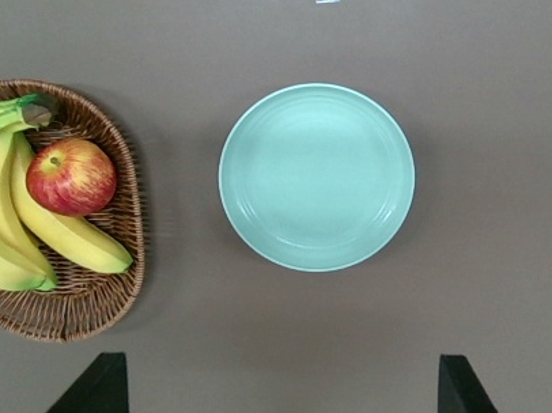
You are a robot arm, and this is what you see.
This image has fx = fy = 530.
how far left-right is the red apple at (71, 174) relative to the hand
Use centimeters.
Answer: Left 21.5 cm
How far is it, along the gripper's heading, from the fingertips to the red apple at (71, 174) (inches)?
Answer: 12.5 in
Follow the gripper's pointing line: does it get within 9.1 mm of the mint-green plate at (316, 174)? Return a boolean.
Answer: False
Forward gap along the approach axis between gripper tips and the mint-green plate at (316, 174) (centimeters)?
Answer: 39.3 cm
